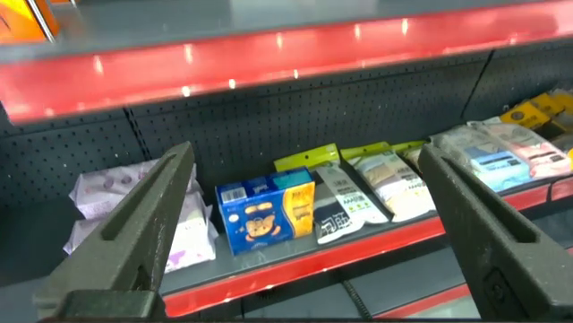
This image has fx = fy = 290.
What's the distance from my viewpoint to the surface at <338, 63>?
A: 0.094 m B: 0.055 m C: 0.271 m D: 0.160 m
C
How far is the surface at <474, 135> from where the picture was taken?
A: 0.460 m B: 0.732 m
B
Answer this for the image: the surface at <167, 61> closer to the camera than the surface at <366, 91>?
A: No B: Yes
B
In this picture, how far from the camera is the surface at <541, 199>?
A: 4.568 m B: 2.418 m C: 0.678 m D: 1.280 m
C
Please tell me the depth of the surface at <523, 185> as seen from the camera.
A: 0.332 m B: 2.572 m C: 0.657 m D: 1.299 m
C
So how far is the surface at <338, 63> from the surface at <167, 61>?
A: 0.082 m B: 0.150 m C: 0.275 m D: 0.045 m
B
Check whether the distance from the camera to the surface at <250, 30> exceeds 0.2 m.
A: No B: Yes
B
Between the surface at <523, 185> and the surface at <366, 91>, how far is it?
A: 0.111 m B: 0.415 m C: 0.214 m
B
